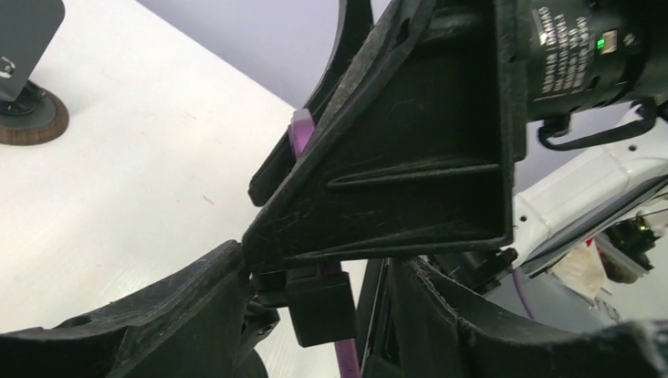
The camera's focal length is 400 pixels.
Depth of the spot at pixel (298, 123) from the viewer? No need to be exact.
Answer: It's 0.14 meters away.
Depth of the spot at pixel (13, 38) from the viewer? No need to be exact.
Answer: It's 0.33 meters away.
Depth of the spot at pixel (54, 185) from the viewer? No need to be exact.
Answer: It's 0.36 meters away.
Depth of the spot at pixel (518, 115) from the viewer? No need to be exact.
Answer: It's 0.11 meters away.
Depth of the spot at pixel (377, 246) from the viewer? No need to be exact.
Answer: It's 0.12 meters away.
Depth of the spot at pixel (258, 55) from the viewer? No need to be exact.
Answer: It's 0.70 meters away.
